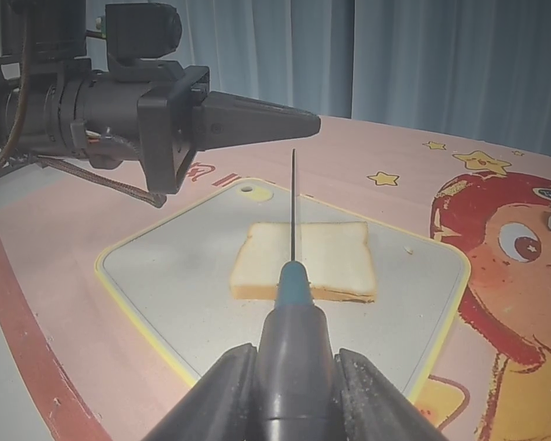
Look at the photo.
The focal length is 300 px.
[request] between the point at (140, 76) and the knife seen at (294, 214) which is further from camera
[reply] The knife seen at (294, 214)
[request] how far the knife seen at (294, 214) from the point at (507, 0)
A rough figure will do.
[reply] 0.92 meters
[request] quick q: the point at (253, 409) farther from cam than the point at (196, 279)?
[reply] No
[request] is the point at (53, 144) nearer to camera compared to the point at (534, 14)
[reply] Yes
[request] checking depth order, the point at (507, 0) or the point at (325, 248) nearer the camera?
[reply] The point at (325, 248)
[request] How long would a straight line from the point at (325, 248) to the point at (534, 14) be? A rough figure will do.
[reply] 0.97 meters
